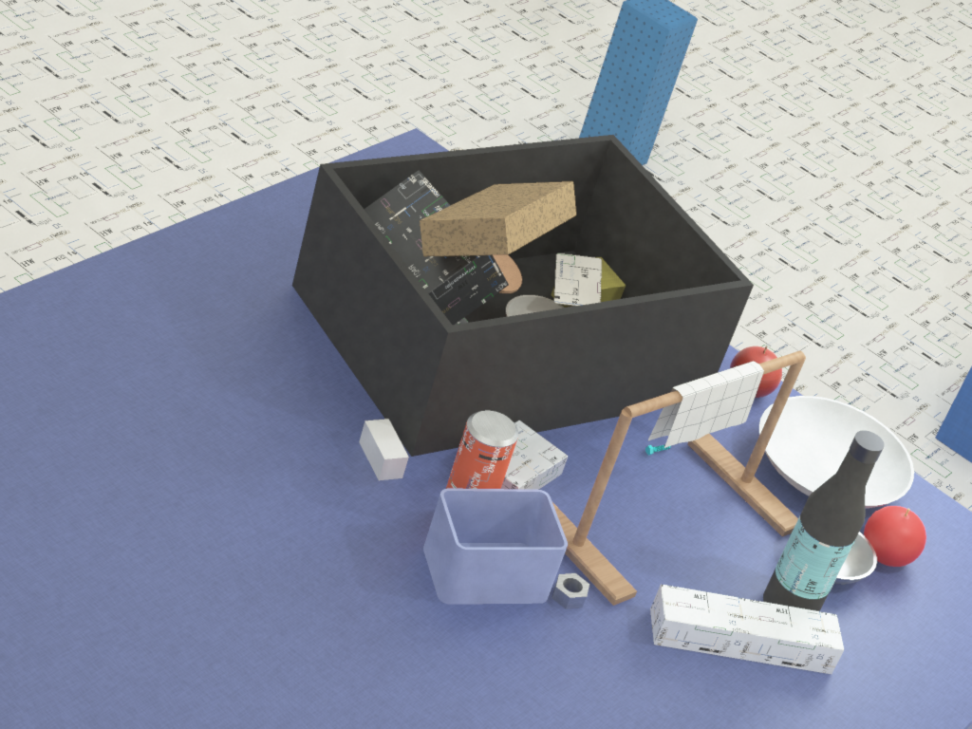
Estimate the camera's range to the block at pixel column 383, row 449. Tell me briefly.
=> Somewhere near 2.04 metres.
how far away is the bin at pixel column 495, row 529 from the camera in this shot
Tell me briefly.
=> 2.00 metres.
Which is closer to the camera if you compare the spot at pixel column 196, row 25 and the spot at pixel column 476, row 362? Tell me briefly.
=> Closer: the spot at pixel column 476, row 362
